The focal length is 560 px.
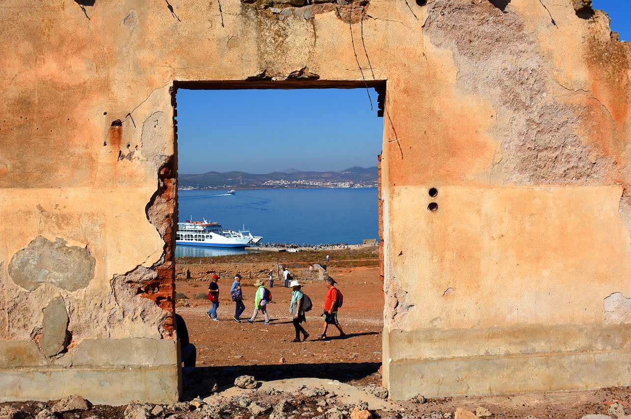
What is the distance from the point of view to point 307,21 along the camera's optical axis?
5.70 meters

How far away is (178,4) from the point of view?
18.2 feet

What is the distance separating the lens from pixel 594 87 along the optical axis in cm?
611

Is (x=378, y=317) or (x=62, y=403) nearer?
(x=62, y=403)

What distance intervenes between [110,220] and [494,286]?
13.3 feet

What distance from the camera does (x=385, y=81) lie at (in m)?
5.81

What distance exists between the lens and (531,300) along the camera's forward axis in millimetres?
6084

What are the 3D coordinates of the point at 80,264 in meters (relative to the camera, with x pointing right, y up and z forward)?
(-2.39, -0.56, 5.57)

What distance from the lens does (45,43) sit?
5.48 m

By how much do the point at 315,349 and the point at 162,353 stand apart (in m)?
4.65

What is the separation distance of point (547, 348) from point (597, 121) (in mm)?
2497

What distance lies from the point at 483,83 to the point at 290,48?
206 cm

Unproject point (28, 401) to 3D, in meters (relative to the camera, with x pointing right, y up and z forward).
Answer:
(-2.91, -1.95, 5.57)

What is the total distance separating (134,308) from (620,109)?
220 inches

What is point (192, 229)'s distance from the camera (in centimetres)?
6028

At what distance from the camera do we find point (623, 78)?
243 inches

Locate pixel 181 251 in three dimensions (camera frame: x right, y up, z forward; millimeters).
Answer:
(-15061, -4748, 61919)

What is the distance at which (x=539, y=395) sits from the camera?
6.06 meters

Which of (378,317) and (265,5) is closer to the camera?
(265,5)

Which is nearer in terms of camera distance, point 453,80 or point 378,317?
point 453,80

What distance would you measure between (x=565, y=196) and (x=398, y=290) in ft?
6.82
